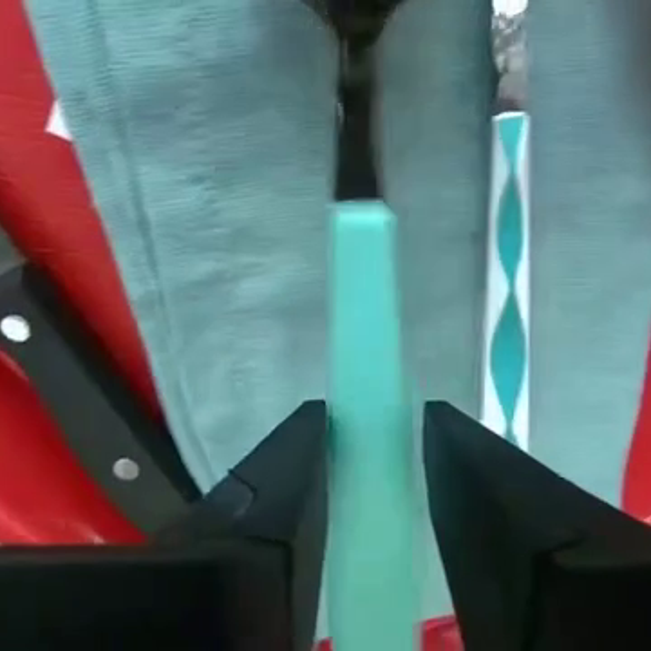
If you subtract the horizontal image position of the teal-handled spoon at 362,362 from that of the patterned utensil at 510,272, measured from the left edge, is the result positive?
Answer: yes
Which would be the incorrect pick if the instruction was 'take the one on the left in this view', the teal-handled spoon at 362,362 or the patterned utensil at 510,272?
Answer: the patterned utensil
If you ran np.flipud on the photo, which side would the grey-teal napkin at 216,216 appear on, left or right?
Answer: left
